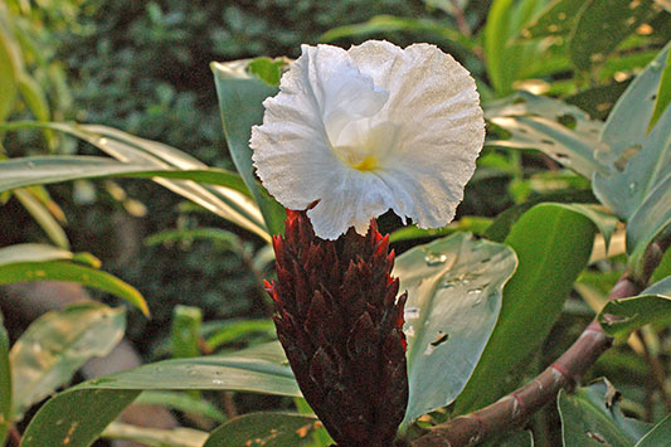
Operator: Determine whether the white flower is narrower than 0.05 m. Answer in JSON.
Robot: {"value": false}
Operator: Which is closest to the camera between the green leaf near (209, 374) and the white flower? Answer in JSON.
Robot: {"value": "white flower"}
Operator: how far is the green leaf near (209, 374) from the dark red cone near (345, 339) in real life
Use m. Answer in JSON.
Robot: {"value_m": 0.086}
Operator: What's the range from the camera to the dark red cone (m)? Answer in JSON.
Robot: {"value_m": 0.363}
